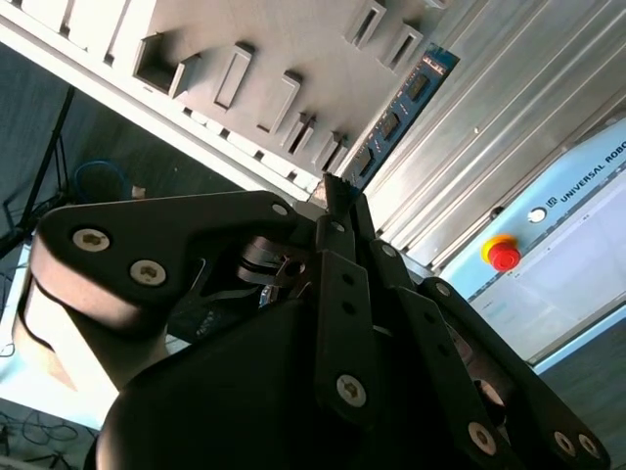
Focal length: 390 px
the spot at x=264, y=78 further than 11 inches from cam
yes
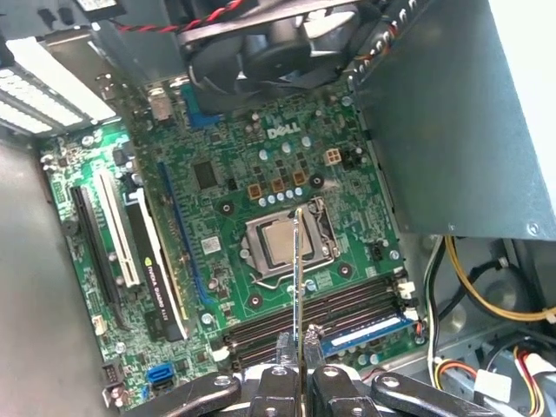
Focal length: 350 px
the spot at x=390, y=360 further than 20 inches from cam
no
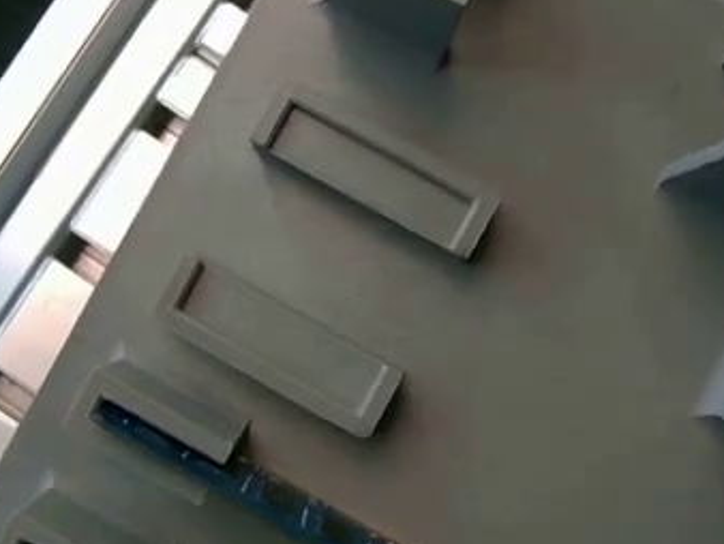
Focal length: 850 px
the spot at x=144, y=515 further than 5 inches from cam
yes
